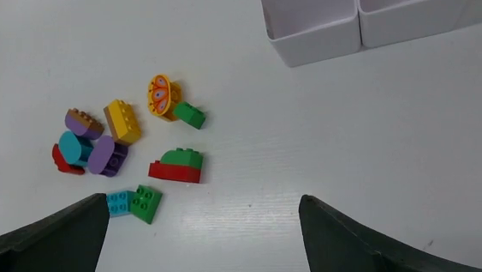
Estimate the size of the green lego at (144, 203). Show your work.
True size ≈ 4.5 cm
Edges: (139, 218), (151, 187)
Size in pixels = √((151 - 139)² + (218 - 187)²) = 33 px
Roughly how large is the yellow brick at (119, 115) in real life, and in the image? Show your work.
True size ≈ 7.1 cm
Edges: (114, 100), (130, 144)
Size in pixels = √((130 - 114)² + (144 - 100)²) = 47 px
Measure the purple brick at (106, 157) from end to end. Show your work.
True size ≈ 5.3 cm
Edges: (98, 173), (115, 142)
Size in pixels = √((115 - 98)² + (173 - 142)²) = 35 px
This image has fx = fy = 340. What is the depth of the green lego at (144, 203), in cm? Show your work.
Depth = focal length × true size / size in pixels = 340 × 4.5 / 33 = 46.4 cm
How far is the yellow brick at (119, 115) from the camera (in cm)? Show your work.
Depth = focal length × true size / size in pixels = 340 × 7.1 / 47 = 51.4 cm
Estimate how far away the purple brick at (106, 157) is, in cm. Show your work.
Depth = focal length × true size / size in pixels = 340 × 5.3 / 35 = 51.5 cm
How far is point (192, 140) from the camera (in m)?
0.470
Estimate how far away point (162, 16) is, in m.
0.540
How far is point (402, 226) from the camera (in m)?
0.338
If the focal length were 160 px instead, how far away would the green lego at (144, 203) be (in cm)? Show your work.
Depth = focal length × true size / size in pixels = 160 × 4.5 / 33 = 21.8 cm
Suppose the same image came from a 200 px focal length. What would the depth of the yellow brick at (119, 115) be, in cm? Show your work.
Depth = focal length × true size / size in pixels = 200 × 7.1 / 47 = 30.2 cm
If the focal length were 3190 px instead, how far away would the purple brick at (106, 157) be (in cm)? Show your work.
Depth = focal length × true size / size in pixels = 3190 × 5.3 / 35 = 483.1 cm
